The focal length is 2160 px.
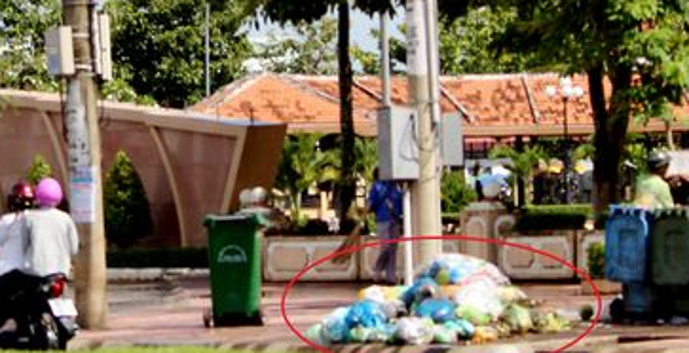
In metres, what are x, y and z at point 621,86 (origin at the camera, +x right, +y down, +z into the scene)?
(4.12, -1.34, 32.19)

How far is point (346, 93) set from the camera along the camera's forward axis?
118 feet

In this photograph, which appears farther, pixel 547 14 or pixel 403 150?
pixel 547 14

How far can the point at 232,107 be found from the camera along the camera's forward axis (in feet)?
188

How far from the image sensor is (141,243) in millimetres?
41172

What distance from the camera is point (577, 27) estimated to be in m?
30.8

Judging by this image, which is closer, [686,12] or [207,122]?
[686,12]

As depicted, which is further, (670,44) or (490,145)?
(490,145)

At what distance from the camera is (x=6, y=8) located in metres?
63.5

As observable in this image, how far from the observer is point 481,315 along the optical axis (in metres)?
16.2

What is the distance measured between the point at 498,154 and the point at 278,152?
22851 mm

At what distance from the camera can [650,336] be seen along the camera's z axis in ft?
55.9

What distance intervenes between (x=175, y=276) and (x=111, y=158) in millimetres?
5735

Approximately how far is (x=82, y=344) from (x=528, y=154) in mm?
42194

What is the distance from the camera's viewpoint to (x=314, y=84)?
6135 centimetres

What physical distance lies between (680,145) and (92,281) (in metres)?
43.5

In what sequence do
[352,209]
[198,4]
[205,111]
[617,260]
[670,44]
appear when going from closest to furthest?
[617,260]
[670,44]
[352,209]
[205,111]
[198,4]

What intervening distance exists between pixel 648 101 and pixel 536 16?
82.6 inches

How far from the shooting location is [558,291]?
2577 centimetres

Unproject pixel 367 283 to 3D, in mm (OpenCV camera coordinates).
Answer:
(312, 1474, 29782)

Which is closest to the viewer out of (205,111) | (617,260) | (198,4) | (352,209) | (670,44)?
(617,260)

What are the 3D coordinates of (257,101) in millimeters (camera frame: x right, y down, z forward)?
(-2370, -2035, 58515)

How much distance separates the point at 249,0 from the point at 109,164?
8.48m
